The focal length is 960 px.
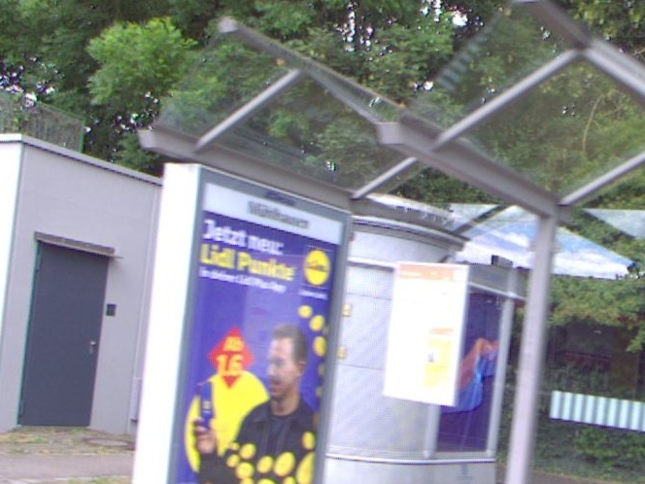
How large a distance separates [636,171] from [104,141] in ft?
60.5

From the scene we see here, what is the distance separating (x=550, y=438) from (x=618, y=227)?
392 cm

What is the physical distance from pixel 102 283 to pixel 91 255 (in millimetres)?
381

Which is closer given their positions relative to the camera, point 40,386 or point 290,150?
point 40,386

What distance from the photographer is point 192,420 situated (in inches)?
212

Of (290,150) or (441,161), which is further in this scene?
(290,150)

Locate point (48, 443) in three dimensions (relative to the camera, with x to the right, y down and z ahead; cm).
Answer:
(-321, 232, 1184)

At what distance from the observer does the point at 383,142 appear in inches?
170

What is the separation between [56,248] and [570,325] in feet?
23.7

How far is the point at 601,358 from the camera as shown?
49.2ft

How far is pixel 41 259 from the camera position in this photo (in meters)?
12.6

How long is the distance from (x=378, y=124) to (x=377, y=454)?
218 inches

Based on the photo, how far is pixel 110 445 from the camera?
38.9 feet

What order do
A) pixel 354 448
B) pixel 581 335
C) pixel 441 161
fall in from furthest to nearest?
1. pixel 581 335
2. pixel 354 448
3. pixel 441 161

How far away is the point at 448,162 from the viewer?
4.60 metres

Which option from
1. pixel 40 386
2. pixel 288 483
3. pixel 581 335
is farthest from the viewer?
pixel 581 335

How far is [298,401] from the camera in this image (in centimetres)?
607

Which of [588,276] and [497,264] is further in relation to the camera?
[588,276]

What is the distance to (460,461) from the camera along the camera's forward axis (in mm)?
10058

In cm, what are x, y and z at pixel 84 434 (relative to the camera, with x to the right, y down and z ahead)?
(-304, 242, 1285)

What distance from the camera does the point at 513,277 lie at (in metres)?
10.8

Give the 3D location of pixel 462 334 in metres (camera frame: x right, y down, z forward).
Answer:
(0.85, 0.53, 5.77)

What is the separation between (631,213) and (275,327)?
8866 mm
